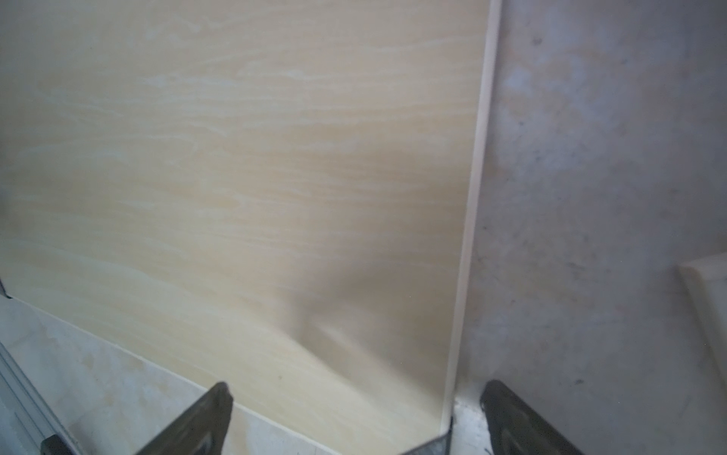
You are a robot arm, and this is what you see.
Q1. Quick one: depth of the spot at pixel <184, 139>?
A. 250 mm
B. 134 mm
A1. B.

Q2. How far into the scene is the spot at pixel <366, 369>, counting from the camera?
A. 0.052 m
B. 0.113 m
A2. B.

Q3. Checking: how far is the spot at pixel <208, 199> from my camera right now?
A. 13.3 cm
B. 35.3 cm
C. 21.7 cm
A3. A.

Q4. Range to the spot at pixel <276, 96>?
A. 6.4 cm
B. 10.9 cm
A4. B.

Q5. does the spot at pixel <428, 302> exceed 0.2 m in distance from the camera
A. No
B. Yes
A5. A.

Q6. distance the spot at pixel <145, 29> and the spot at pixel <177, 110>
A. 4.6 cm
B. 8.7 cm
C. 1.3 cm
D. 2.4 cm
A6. A.

